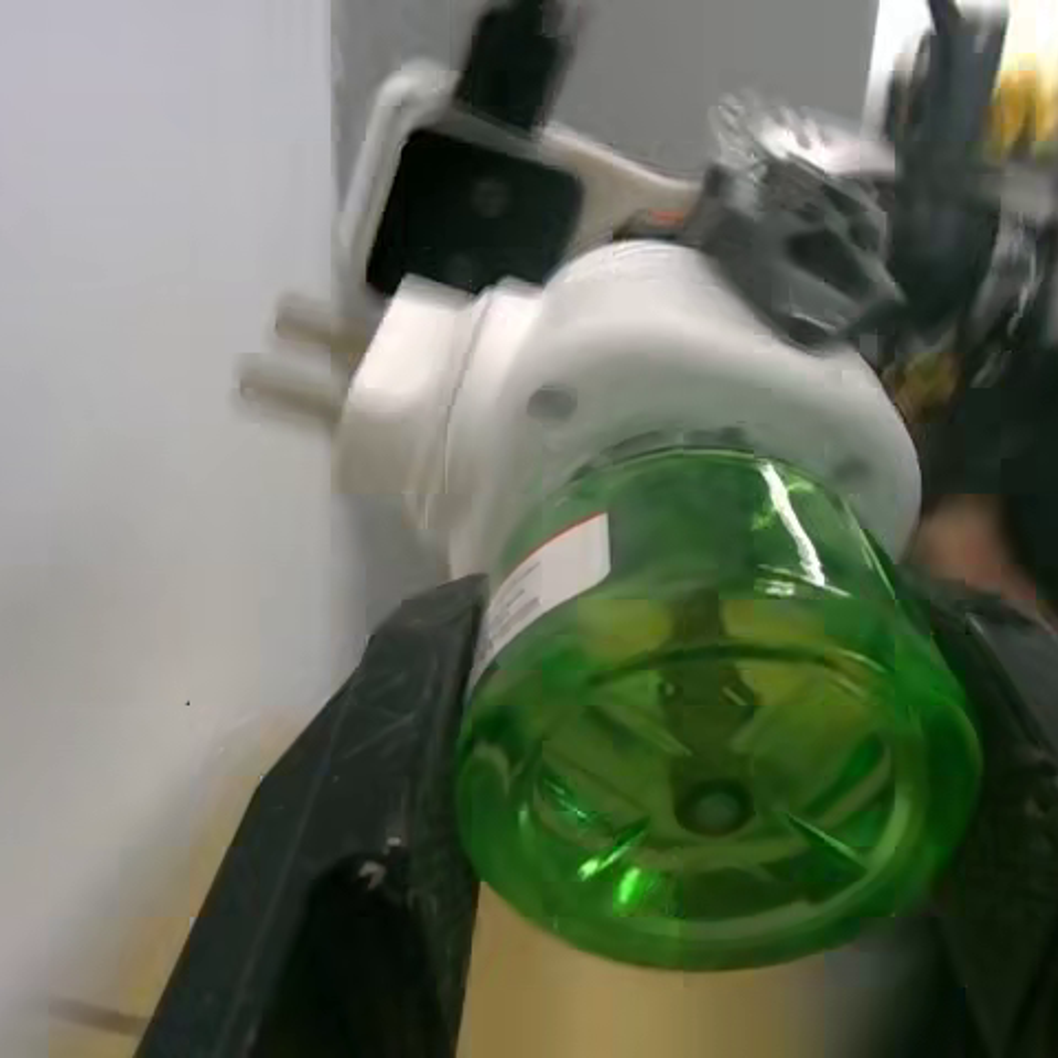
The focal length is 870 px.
### What gripper opening do I need for the green liquid bottle? A rough figure will do.
roughly 4cm

